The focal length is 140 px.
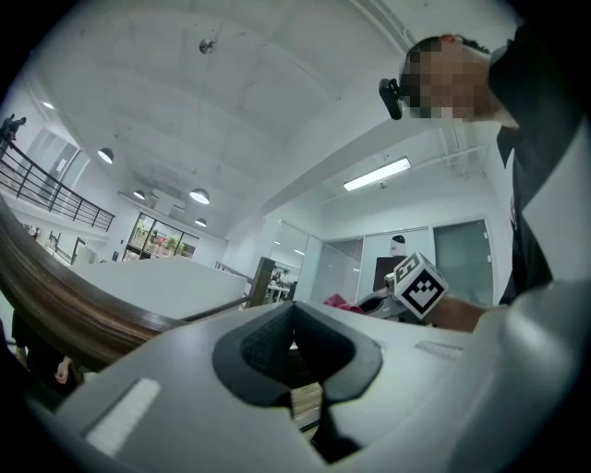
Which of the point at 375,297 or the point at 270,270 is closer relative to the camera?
the point at 375,297

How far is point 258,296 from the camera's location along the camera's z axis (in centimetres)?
128.3

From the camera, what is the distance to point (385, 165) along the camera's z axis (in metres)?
1.56

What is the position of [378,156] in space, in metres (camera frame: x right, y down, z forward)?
(1.426, -1.324, 1.927)

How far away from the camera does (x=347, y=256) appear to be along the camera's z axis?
2670 mm

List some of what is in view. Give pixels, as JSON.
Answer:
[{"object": "handrail", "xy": [51, 309]}]

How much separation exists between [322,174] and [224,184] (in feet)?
11.47

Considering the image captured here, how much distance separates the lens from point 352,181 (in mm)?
2016

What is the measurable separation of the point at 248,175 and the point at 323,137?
256.0 cm

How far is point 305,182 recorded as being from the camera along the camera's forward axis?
1.35 m

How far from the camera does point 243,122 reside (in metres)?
2.04

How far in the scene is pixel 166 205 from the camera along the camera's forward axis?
375.8 cm

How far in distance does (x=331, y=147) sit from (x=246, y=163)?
2.57m

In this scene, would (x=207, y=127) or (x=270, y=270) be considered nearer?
(x=270, y=270)

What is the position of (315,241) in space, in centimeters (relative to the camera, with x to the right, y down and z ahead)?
(52.3, 14.1, 320.8)

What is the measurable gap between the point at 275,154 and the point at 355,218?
214.0cm

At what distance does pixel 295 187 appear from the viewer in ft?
4.80

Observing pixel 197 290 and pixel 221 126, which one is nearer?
pixel 197 290
